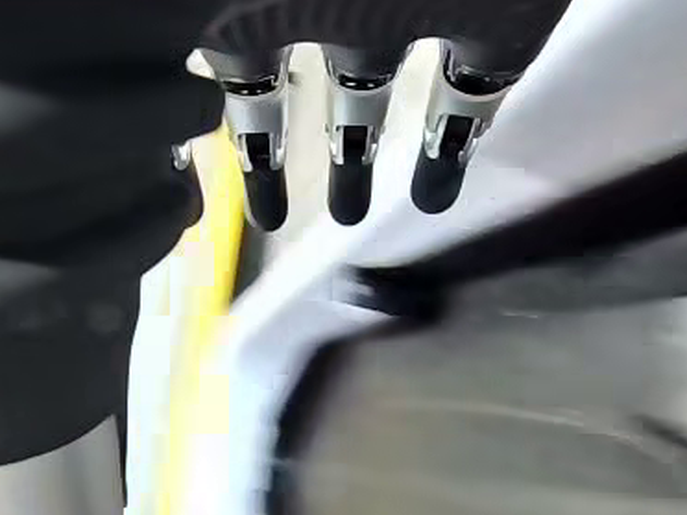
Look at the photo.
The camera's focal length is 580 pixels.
- Could you estimate how far the point at x=510, y=45 is from the camera (millimeters)? Roughly is fine.
- 96 mm
- So how far is the point at x=259, y=124 from the point at x=366, y=119 (millimeters)? Roughly is fine.
- 26 mm
- For this image, determine the depth of the point at x=259, y=124. Give it in millimeters. Roughly is fine.
- 147 mm
- which is deeper the point at x=440, y=192 or the point at x=560, y=2
- the point at x=440, y=192
- Work out how far the point at x=518, y=45 is from the camera's viewpoint. Give it in millimeters. Roughly is fine.
- 97 mm
- Is the point at x=366, y=119 further away from the camera than the point at x=93, y=253? Reply YES or NO.
- YES
